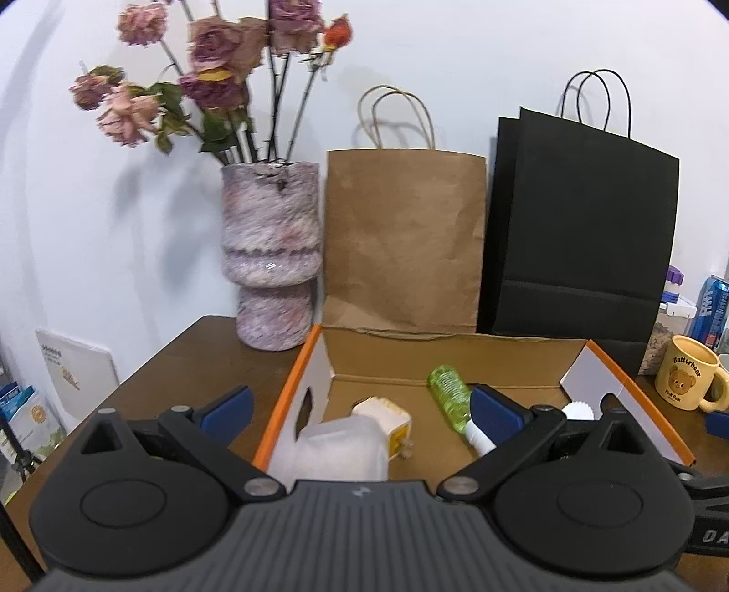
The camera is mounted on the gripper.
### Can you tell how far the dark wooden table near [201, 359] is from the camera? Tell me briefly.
40.8cm.

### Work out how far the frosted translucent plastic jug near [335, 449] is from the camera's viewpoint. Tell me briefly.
I'd estimate 21.3cm.

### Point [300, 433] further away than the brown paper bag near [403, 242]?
No.

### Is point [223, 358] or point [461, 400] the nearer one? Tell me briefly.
point [461, 400]

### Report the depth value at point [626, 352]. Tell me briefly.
The depth is 36.4cm.

